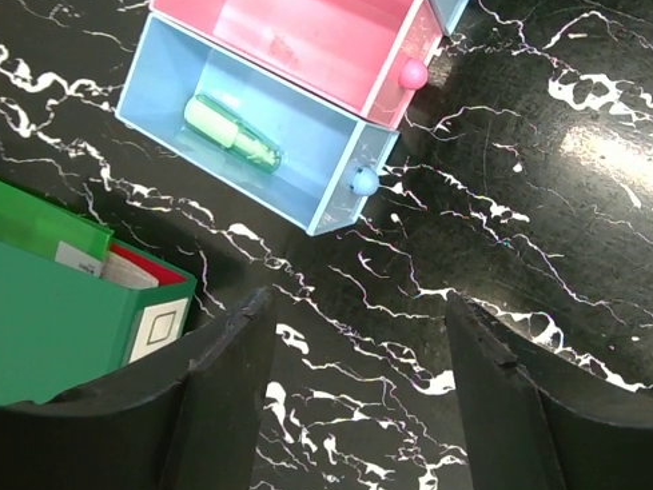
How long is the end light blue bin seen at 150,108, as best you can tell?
The longest measurement of the end light blue bin seen at 150,108 is around 182 mm.
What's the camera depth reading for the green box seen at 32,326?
The distance between the camera and the green box seen at 32,326 comes out to 354 mm.
